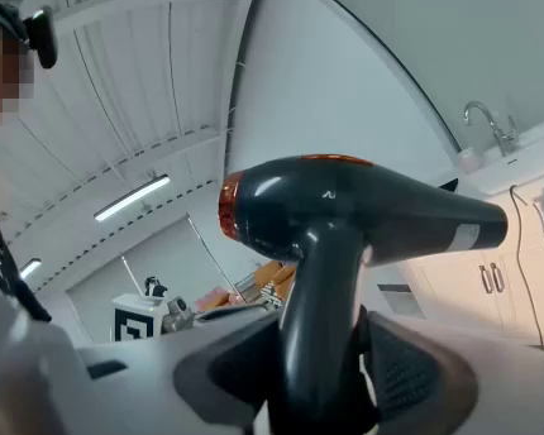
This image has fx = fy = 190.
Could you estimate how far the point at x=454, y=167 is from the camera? Roughly 61.5 cm.
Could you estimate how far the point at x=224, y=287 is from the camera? Roughly 398.8 cm.
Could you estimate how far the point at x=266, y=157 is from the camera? Roughly 221.7 cm.
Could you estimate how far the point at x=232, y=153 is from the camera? Roughly 317.7 cm.
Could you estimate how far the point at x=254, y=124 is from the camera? Roughly 210.3 cm.
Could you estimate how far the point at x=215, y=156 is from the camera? Roughly 345.9 cm.
